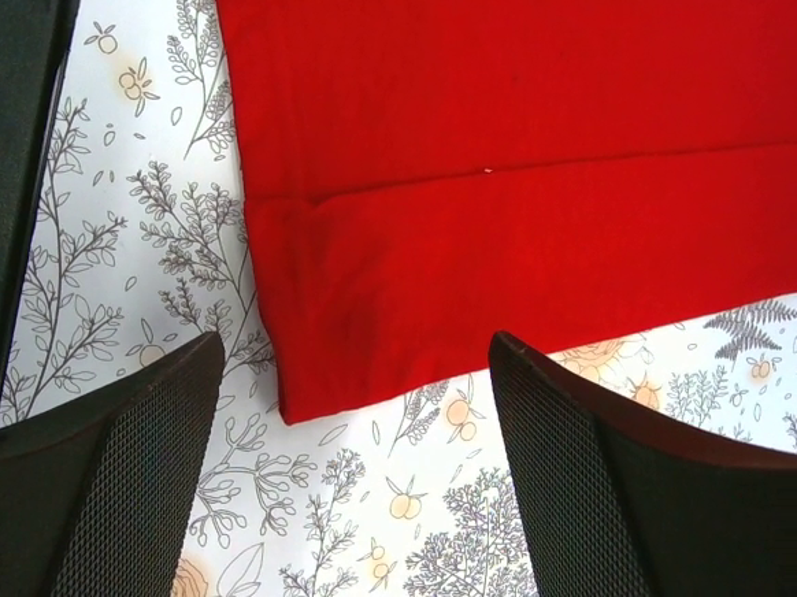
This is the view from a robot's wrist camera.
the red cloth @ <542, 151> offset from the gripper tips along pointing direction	10.9cm
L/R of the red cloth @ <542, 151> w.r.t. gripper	Right
